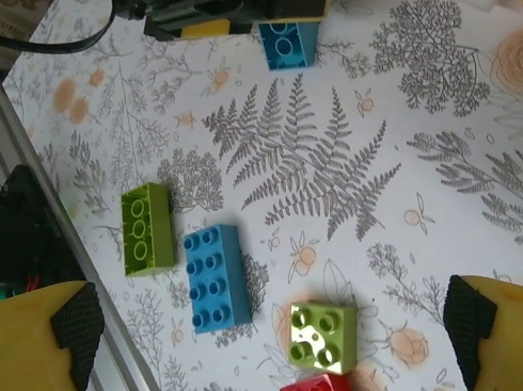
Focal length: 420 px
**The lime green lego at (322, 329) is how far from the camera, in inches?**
The lime green lego at (322, 329) sits about 8.4in away.

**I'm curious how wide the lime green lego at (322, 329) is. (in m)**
Around 0.034m, I'd say.

